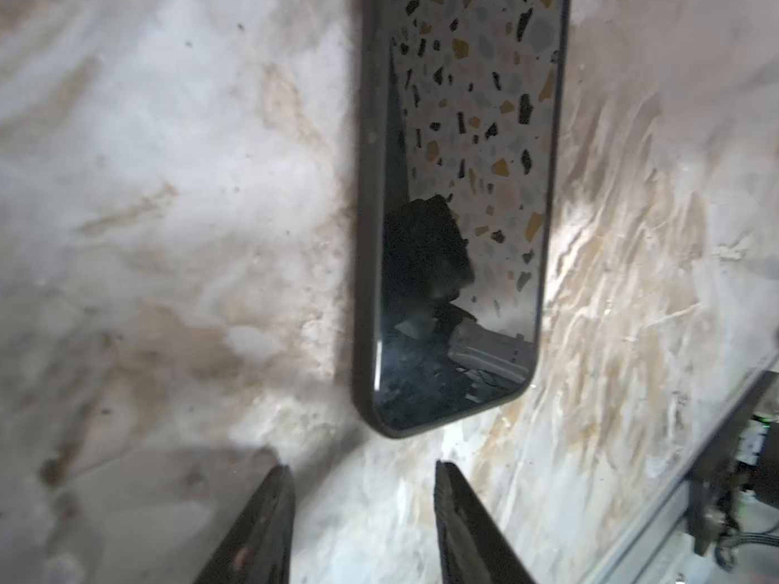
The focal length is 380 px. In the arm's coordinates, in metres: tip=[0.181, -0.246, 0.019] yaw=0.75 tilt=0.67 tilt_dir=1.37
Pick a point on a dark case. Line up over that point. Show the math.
Dark case: at (368, 153)
Going straight down, the gripper lands at: (334, 465)
Gap right in the image: about 0.009 m
Gap up in the image: about 0.080 m
Image right, in the arm's axes = (cos(yaw), sin(yaw)) = (cos(0.75), sin(0.75)) = (0.732, 0.682)
Image up, in the arm's axes = (-sin(yaw), cos(yaw)) = (-0.682, 0.732)
Move = gap right * image right + gap up * image up = 0.009 * (0.732, 0.682) + 0.080 * (-0.682, 0.732) = (-0.048, 0.065) m
Goal = tip + move = (0.181, -0.246) + (-0.048, 0.065) = (0.133, -0.181) m
Length of the move = sqrt((-0.048)^2 + 0.065^2) = 0.081 m
Lined up to begin with (within 0.02 m)? 0.081 >= 0.02, so no
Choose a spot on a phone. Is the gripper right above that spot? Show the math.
Phone: at (462, 182)
Going straight down, the gripper lands at: (334, 465)
Gap right in the image: about 0.036 m
Gap up in the image: about 0.073 m
Image right, in the arm's axes = (cos(yaw), sin(yaw)) = (cos(0.75), sin(0.75)) = (0.732, 0.682)
Image up, in the arm's axes = (-sin(yaw), cos(yaw)) = (-0.682, 0.732)
Move = gap right * image right + gap up * image up = 0.036 * (0.732, 0.682) + 0.073 * (-0.682, 0.732) = (-0.023, 0.078) m
Goal = tip + move = (0.181, -0.246) + (-0.023, 0.078) = (0.158, -0.168) m
Length of the move = sqrt((-0.023)^2 + 0.078^2) = 0.081 m
Lined up (within 0.02 m)? 0.081 >= 0.02, so no
